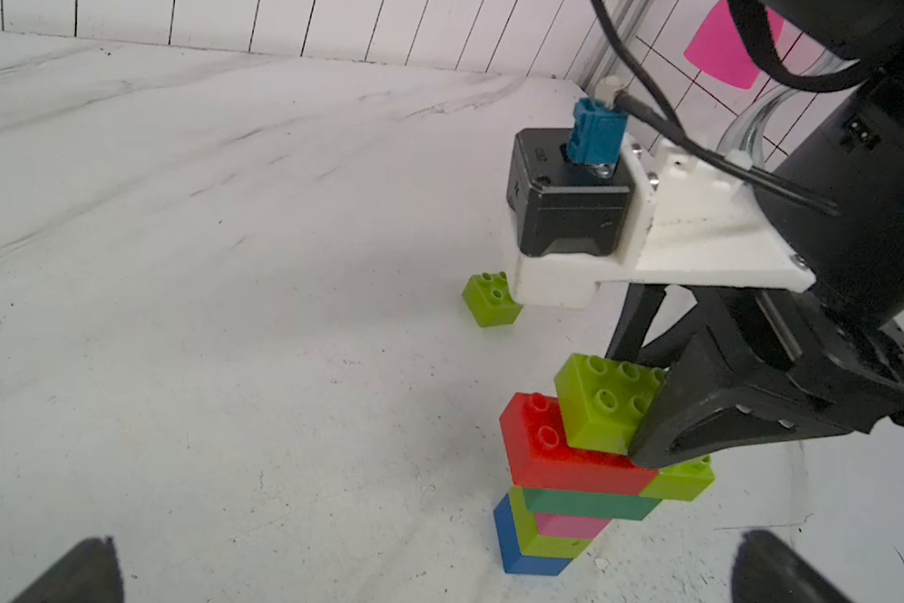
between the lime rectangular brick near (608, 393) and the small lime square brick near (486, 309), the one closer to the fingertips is the lime rectangular brick.
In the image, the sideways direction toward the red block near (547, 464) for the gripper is right.
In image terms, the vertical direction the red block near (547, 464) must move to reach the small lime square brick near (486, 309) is up.
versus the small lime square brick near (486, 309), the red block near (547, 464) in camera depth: closer
